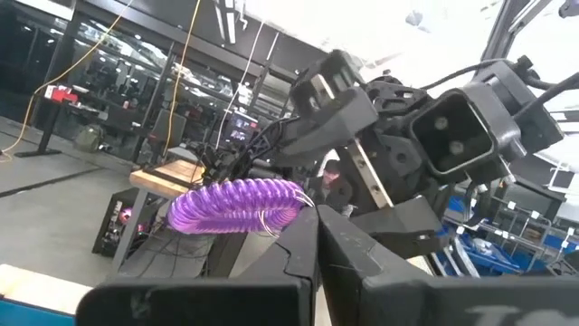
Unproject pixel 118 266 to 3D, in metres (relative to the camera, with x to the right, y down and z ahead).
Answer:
(-1.052, 0.615, 1.772)

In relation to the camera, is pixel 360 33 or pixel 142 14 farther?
pixel 142 14

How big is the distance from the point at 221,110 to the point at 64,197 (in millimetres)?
2236

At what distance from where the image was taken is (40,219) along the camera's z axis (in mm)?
2387

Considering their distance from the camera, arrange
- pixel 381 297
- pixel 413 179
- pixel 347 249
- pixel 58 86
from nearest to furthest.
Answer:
pixel 381 297
pixel 347 249
pixel 413 179
pixel 58 86

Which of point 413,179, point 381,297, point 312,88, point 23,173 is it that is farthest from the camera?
point 23,173

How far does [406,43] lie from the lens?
3.584 metres

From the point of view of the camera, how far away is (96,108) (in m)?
3.979

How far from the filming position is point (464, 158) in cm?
19.6

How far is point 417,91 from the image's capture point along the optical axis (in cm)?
26.1

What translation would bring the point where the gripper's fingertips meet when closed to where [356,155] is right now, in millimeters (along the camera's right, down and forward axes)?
(37, -27, 101)

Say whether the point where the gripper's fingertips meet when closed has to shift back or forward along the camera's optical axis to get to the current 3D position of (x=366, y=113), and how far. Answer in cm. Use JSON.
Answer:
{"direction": "forward", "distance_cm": 8.4}

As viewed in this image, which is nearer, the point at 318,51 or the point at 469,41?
the point at 469,41

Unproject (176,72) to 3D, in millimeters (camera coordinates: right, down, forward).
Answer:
(-1677, -1360, 4269)

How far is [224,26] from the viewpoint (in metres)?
3.925

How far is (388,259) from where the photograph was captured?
0.065 meters

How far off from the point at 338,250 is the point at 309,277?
17 mm

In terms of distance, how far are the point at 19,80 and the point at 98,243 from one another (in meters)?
3.352

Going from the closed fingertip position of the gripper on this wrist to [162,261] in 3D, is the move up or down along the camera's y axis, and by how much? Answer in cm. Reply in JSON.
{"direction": "down", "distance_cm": 69.3}

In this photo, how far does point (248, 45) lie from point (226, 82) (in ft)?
2.059

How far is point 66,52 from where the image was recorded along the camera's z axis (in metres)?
4.030

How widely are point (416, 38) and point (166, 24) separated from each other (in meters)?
3.400

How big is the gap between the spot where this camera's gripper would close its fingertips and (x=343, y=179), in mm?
124

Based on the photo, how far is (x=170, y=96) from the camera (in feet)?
14.048

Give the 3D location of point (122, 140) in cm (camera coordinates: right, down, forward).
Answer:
(-257.3, -38.2, 443.6)

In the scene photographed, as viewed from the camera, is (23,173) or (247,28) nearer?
(23,173)

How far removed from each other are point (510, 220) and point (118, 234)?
18.343ft
